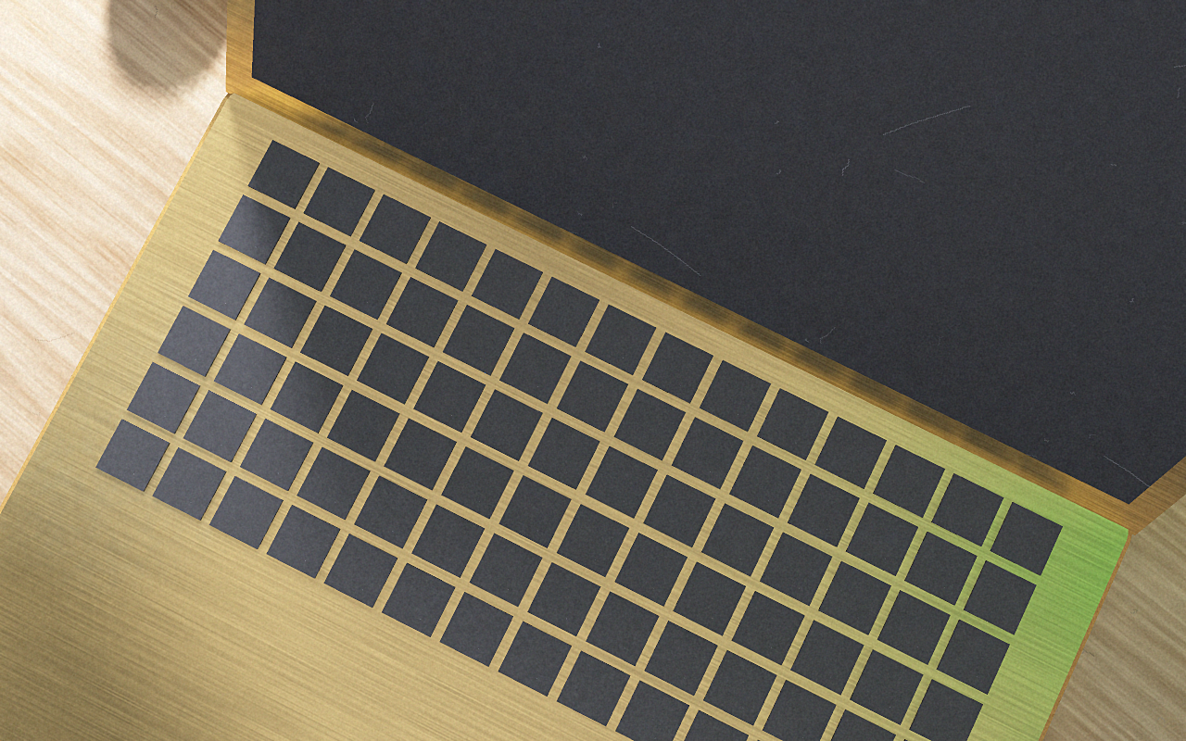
Prompt: what depth is the surface at (269, 456) at
Answer in cm. Return JSON.
Response: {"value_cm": 35.5}

Prompt: How far from the camera would you say the laptop at pixel (622, 380) is in cm? Return JSON.
Response: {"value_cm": 35.9}

Prompt: depth from camera for the surface at (357, 509)
Answer in cm. Return JSON.
Response: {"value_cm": 35.4}

Prompt: How far into the scene is the surface at (227, 657), counting from the camera in cm? Return JSON.
Response: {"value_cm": 35.0}

Prompt: Range to the surface at (866, 415) in cm? Return JSON.
Response: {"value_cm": 35.8}

Prompt: The surface at (138, 267) is less than 24 cm from camera, true? Return JSON.
Response: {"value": false}

Prompt: If I drew a straight line from the surface at (269, 456) to the laptop at pixel (622, 380), how long would it be in cm? Return JSON.
Response: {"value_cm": 10.7}

Prompt: please estimate depth for the surface at (5, 135)
Answer in cm. Return JSON.
Response: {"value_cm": 37.9}

